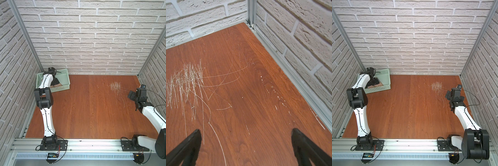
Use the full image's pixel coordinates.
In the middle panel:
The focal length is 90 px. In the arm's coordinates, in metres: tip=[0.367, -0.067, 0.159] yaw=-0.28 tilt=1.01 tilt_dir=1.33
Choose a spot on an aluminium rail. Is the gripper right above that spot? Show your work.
Aluminium rail: pixel (298, 84)
Where the gripper would land: (251, 139)
Offset right in the image: about 0.151 m
Offset up in the image: about 0.141 m
Image right, in the arm's axes = (cos(yaw), sin(yaw)) = (cos(-0.28), sin(-0.28)) = (0.961, -0.276)
Image up, in the arm's axes = (-sin(yaw), cos(yaw)) = (0.276, 0.961)
Move = offset right * image right + offset up * image up = 0.151 * (0.961, -0.276) + 0.141 * (0.276, 0.961) = (0.184, 0.094) m
Target = tip + move = (0.367, -0.067) + (0.184, 0.094) = (0.551, 0.027) m
Length of the move = sqrt(0.184^2 + 0.094^2) = 0.207 m
Lined up (within 0.02 m)? 0.207 >= 0.02, so no
